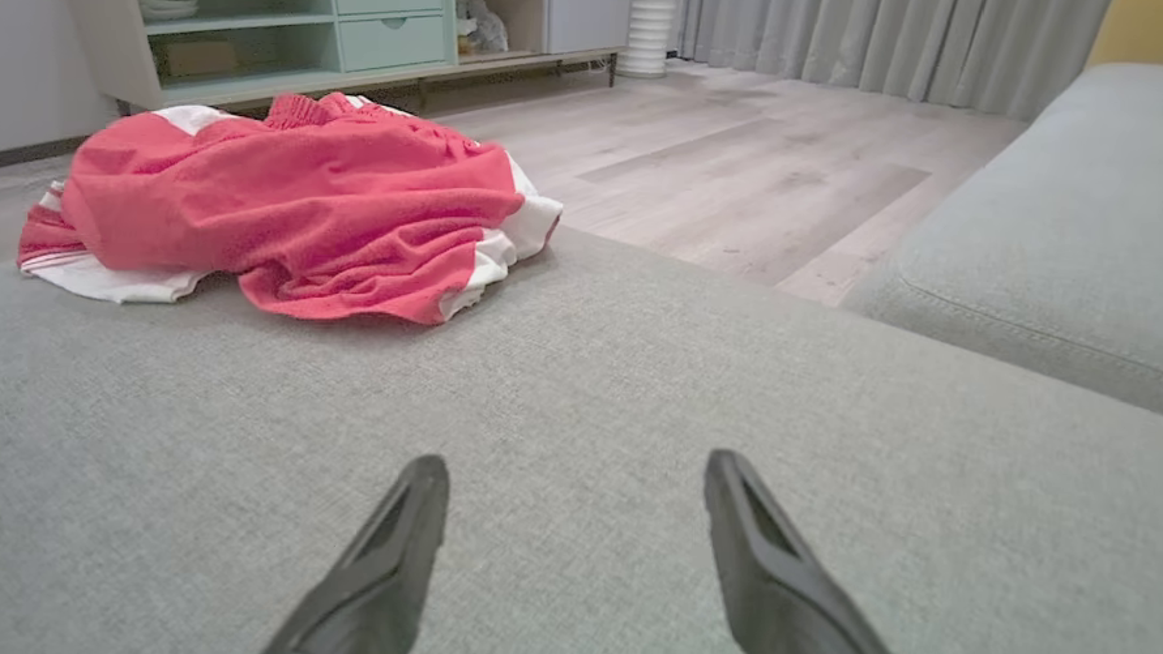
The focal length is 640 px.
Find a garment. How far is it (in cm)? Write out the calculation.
Location: (364, 214)
Edge pixels: (65, 181), (552, 228)
Apparent size = √((552 - 65)² + (228 - 181)²) = 489 px
Actual size ≈ 25.3 cm
Distance = focal length · actual size / apparent size = 640 · 25.3 / 489 = 33.1 cm
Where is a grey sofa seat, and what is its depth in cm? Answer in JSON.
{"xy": [1159, 256], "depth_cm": 48.4}
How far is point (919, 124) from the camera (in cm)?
254.8
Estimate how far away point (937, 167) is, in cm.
203.7
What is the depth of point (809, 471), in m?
0.225
